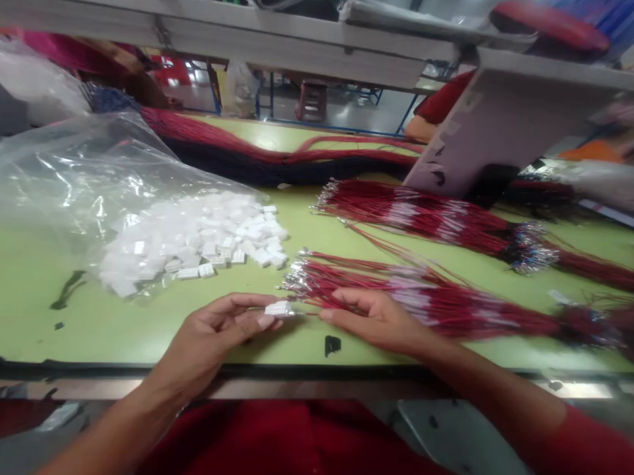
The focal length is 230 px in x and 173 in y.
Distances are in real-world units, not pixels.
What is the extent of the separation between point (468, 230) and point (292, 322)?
41.1cm

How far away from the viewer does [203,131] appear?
2.322 feet

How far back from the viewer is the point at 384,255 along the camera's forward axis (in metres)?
0.442

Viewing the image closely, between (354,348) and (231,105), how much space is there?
2.336 meters

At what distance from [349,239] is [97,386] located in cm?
41.8

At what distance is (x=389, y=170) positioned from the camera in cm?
63.2

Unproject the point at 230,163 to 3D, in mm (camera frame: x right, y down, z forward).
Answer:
(-215, -246, 570)

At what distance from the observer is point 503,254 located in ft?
1.509

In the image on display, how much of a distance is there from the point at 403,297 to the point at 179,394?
0.929ft

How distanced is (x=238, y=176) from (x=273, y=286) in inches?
14.90

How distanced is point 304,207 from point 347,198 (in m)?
0.103

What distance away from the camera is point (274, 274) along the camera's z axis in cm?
38.6

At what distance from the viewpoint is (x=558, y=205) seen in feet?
2.137

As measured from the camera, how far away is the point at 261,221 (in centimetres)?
44.5

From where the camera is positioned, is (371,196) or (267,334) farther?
(371,196)

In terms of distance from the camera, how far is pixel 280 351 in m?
0.305

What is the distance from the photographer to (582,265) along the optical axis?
1.474 ft

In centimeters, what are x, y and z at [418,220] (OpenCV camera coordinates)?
(21.4, -4.8, 48.5)

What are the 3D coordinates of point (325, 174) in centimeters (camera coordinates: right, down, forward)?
(2.1, -21.5, 58.4)
